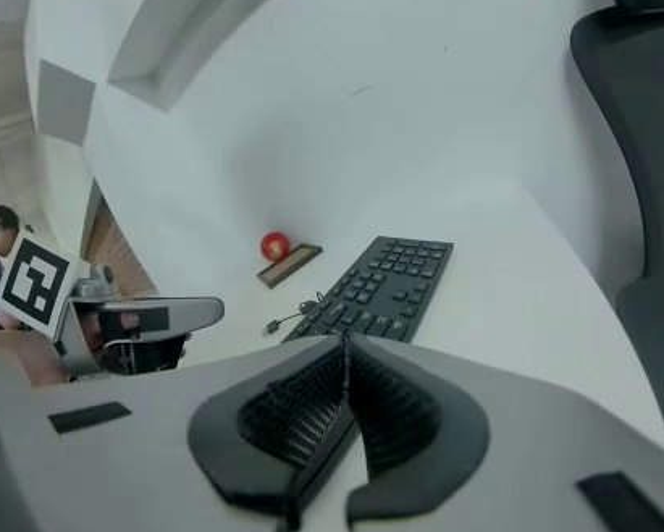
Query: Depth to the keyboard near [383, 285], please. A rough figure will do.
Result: 0.30 m.
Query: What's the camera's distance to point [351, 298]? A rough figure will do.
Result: 0.29 m.
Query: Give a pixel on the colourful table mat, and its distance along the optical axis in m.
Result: I don't see any colourful table mat in this image.
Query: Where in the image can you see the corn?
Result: The camera can't see the corn from here.
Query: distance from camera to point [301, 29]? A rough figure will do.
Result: 0.34 m.
